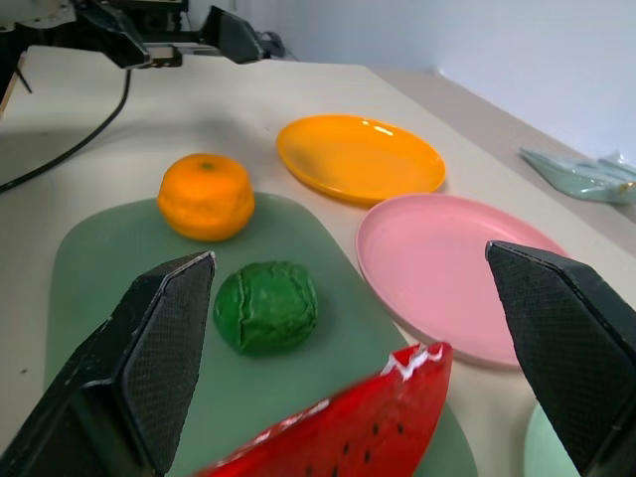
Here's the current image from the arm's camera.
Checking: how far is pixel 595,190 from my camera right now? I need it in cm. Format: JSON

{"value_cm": 52.1}

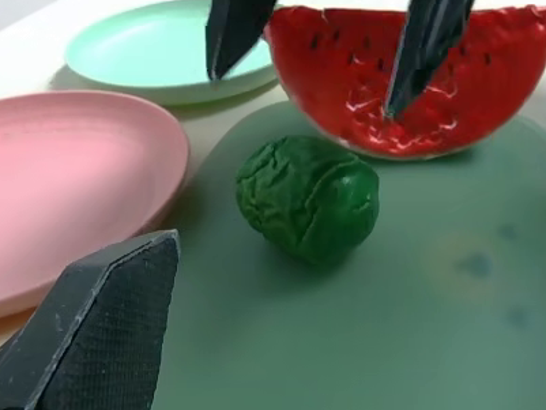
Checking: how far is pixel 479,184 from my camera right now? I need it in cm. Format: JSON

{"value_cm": 27.8}

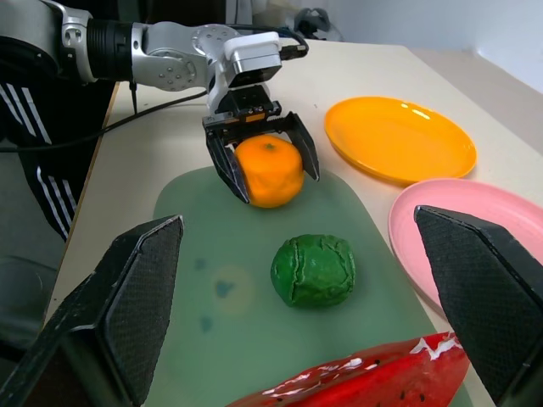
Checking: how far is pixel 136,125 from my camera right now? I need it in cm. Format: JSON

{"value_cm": 41.6}

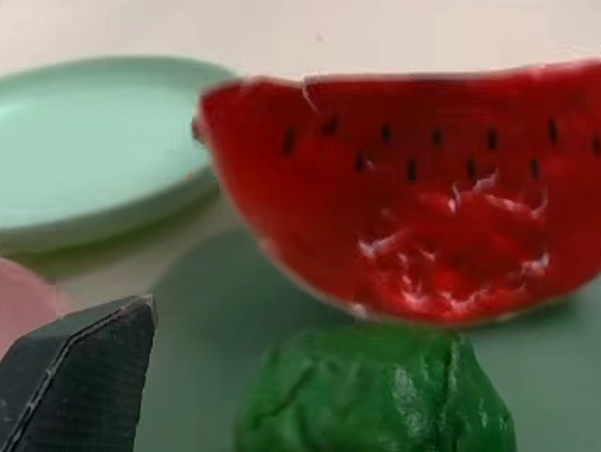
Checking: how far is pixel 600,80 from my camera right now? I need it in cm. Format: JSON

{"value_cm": 19.9}

